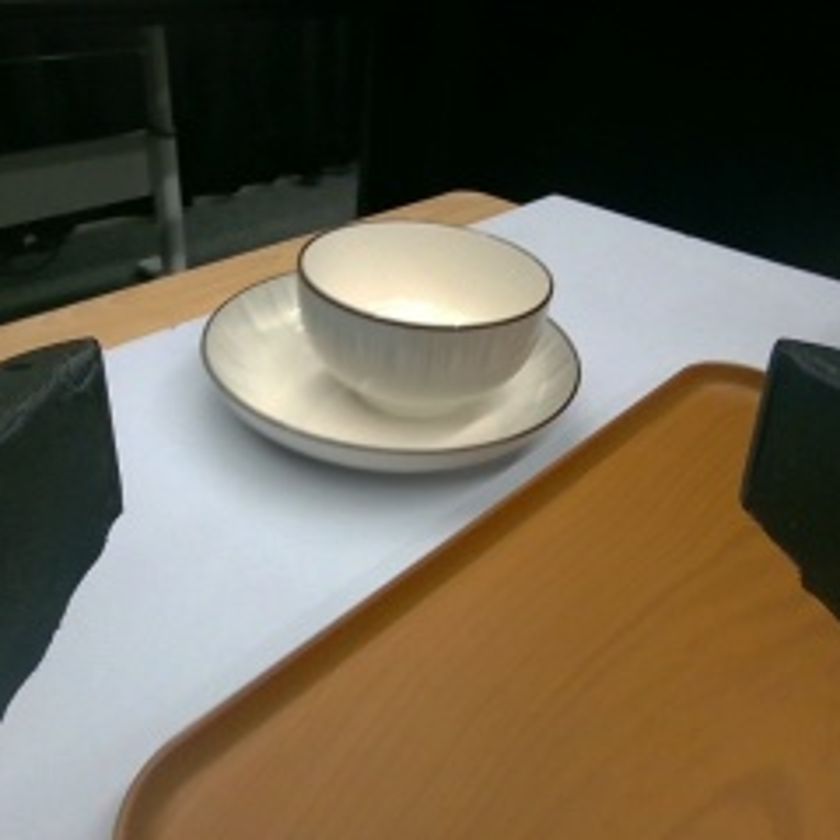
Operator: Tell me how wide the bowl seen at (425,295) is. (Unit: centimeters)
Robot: 10.2 cm.
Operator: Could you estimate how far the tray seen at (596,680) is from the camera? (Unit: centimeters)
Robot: 24.6 cm.
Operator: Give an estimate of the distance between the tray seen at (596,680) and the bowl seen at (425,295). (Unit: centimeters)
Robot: 21.5 cm.
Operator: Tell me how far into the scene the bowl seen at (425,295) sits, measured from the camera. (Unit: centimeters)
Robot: 39.4 cm.
